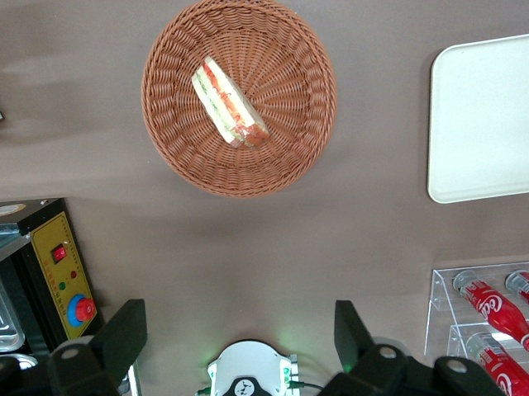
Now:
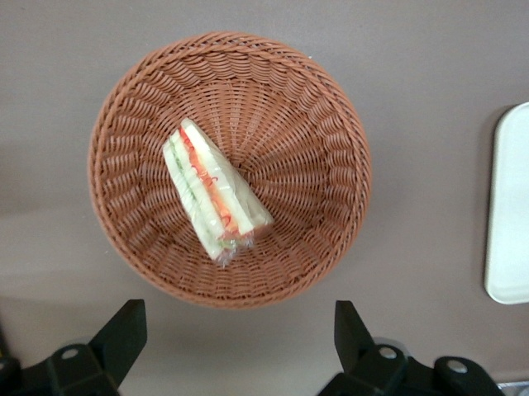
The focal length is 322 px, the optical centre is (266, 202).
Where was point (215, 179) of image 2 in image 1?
[229, 94]
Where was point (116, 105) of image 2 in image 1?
[161, 45]
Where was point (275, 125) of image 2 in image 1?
[270, 63]
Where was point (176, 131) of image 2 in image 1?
[201, 67]
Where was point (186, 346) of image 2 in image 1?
[205, 237]
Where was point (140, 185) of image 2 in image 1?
[174, 108]
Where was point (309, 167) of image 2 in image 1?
[295, 95]
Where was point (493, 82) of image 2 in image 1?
[429, 31]
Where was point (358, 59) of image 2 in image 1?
[330, 14]
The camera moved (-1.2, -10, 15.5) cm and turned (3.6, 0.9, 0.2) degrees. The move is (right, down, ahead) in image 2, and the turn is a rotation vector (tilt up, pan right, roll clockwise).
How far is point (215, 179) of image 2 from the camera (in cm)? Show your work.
In image 1: (229, 94)
Lens distortion: small
Without the rotation = (229, 94) rotated by (-3.6, -0.9, -0.2) degrees = (224, 116)
Shift in y = 116 - 179 = -63 px
Pixels from centre = 116 - 202 = -86 px
Depth = (focal length × move down - pixels from centre × move ahead) / shift = (322 × (-10) - (-86) × 15.5) / (-63) = (-3220 - (-1333)) / (-63) = -1887 / (-63) = 30.0 cm
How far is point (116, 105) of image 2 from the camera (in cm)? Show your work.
In image 1: (161, 45)
Lens distortion: small
Without the rotation = (161, 45) rotated by (-3.6, -0.9, -0.2) degrees = (158, 69)
Shift in x = 158 - 116 = 42 px
Pixels from centre = 158 - 266 = -108 px
Depth = (focal length × move right - pixels from centre × move ahead) / shift = (322 × (-1.2) - (-108) × 15.5) / 42 = (-386.4 - (-1674)) / 42 = 1287.6 / 42 = 30.7 cm
